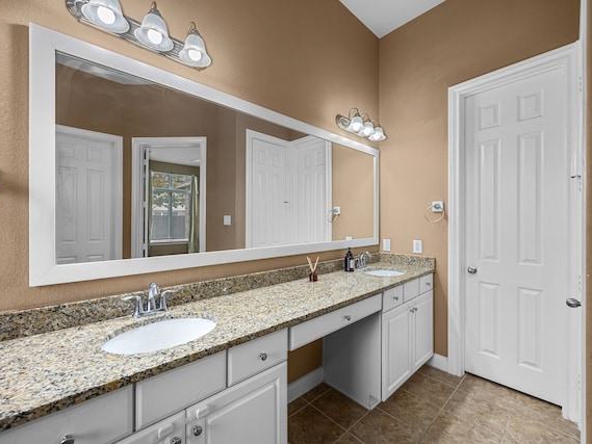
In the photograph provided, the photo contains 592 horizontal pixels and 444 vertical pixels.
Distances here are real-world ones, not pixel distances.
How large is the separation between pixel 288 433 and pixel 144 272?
1.27 metres

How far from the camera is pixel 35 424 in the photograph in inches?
24.7

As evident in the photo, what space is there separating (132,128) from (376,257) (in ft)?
7.17

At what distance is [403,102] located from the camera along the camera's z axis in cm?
259

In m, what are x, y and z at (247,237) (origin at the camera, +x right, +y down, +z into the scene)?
(-0.30, 0.10, 1.68)

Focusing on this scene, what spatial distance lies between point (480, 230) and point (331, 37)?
6.39ft

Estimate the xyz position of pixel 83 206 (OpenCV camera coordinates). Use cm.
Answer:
(-88, -7, 113)

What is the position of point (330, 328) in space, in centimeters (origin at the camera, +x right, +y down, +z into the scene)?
(17, 53, 140)

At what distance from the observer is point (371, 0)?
231 centimetres

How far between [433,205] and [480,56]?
119 cm

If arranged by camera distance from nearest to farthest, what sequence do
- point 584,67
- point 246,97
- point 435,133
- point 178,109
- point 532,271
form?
point 584,67, point 178,109, point 246,97, point 532,271, point 435,133

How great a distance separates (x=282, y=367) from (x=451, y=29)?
2.82 meters

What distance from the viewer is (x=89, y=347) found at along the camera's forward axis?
0.89m

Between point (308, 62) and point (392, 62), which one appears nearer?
point (308, 62)

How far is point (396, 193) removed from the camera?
103 inches

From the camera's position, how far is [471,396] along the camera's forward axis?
78.5 inches

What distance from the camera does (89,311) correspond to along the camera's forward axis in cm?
109

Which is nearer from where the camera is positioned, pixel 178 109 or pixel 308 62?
pixel 178 109

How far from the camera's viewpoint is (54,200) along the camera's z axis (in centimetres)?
105

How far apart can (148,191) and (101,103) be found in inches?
16.1

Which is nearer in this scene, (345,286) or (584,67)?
(584,67)

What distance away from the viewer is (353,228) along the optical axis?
2433 mm

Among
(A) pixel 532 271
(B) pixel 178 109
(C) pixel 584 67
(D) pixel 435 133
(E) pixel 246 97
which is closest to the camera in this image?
(C) pixel 584 67
